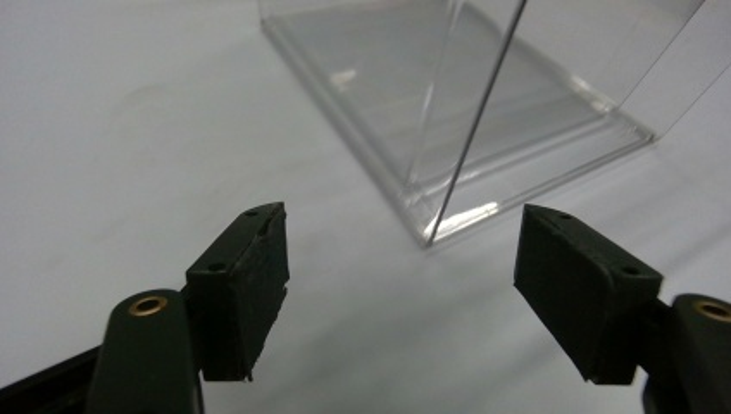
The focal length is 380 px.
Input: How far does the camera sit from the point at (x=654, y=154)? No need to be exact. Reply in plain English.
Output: The estimated depth of the point at (x=654, y=154) from the camera is 20 centimeters.
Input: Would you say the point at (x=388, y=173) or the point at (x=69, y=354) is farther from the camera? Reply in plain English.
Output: Checking the point at (x=388, y=173) against the point at (x=69, y=354), the farther from the camera turns out to be the point at (x=388, y=173).
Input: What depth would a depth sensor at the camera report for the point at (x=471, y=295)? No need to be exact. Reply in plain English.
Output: In this image, the depth of the point at (x=471, y=295) is roughly 14 centimeters.
